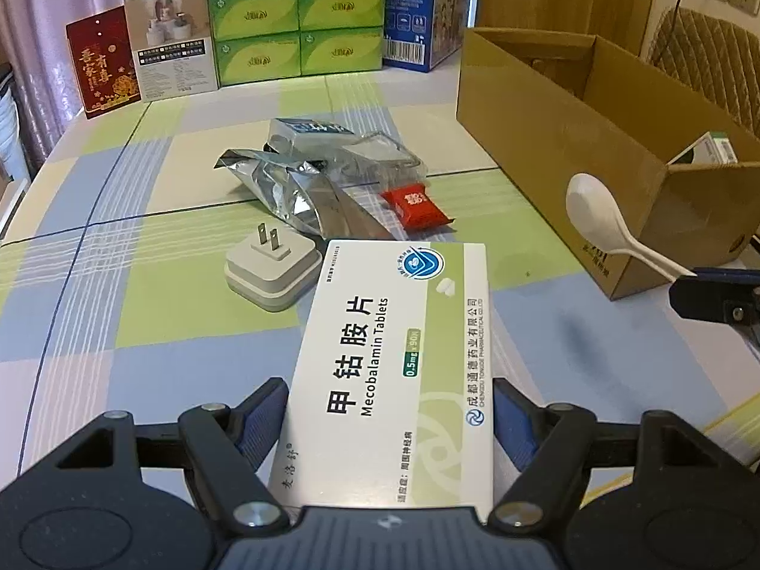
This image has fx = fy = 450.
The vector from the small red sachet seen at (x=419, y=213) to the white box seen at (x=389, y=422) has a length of 26.8 centimeters.
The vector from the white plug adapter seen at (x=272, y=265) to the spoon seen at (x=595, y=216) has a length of 22.2 centimeters.
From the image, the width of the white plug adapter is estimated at 6.5 centimeters.
